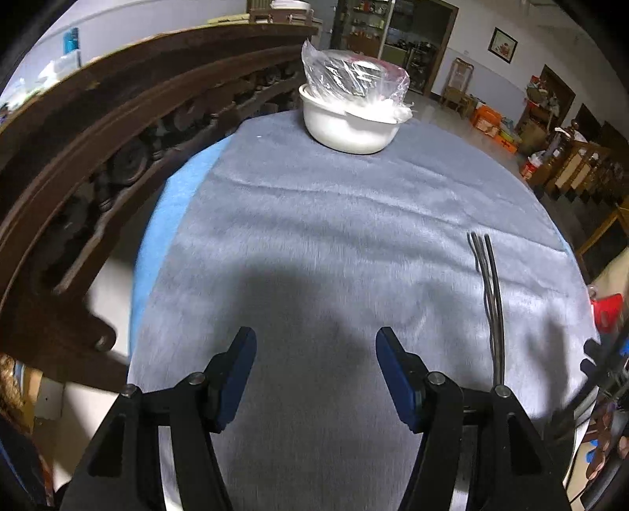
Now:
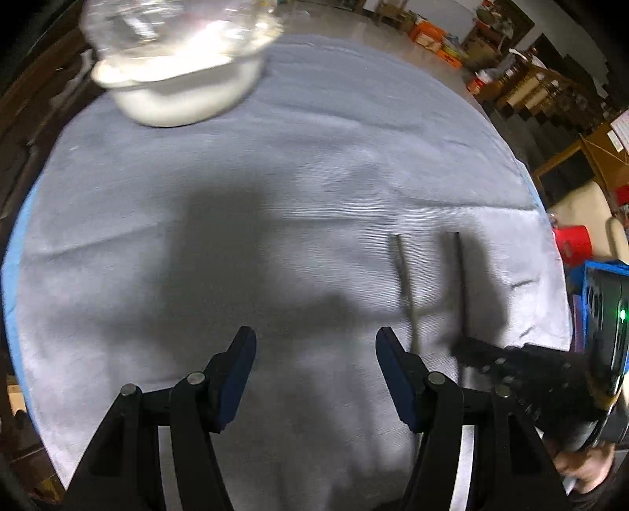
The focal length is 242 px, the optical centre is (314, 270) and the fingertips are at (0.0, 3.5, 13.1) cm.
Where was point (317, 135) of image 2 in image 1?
[425, 178]
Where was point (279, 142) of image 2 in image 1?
[406, 176]
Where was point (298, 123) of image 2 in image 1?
[414, 169]
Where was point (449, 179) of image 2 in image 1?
[499, 217]
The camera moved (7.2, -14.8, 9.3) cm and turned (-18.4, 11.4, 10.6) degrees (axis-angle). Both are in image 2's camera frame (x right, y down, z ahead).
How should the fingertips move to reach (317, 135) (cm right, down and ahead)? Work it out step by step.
In image 1: (425, 178)
Lens distortion: too large to triangulate
Estimated depth ≈ 20.6 cm
Right of the camera ≈ 0.3 cm
Down from the camera ≈ -13.0 cm
From the fingertips = (right, down, depth) - fingertips = (0.3, -13.0, 20.6) - (0.0, 3.5, 13.1) = (0.3, -16.5, 7.5) cm
If I closed now, would that point be between the fingertips? no
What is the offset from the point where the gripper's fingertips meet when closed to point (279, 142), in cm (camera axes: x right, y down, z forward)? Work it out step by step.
In image 1: (406, 176)
Lens distortion: too large to triangulate
Estimated depth ≈ 19.3 cm
Right of the camera ≈ -3.1 cm
Down from the camera ≈ -11.5 cm
From the fingertips = (right, down, depth) - fingertips = (-3.1, -11.5, 19.3) - (0.0, 3.5, 13.1) = (-3.1, -15.0, 6.2) cm
If I closed now, would that point be between the fingertips? no
